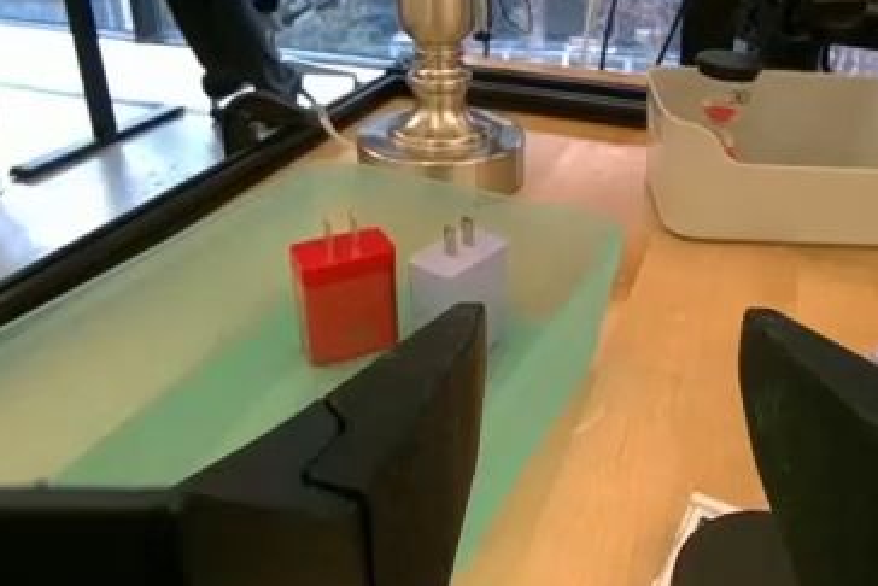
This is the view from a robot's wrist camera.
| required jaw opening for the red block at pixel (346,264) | 5 cm |
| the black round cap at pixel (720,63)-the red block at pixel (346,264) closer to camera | The red block |
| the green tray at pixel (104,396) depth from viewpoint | 34 cm |
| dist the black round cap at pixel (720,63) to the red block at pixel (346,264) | 34 cm |
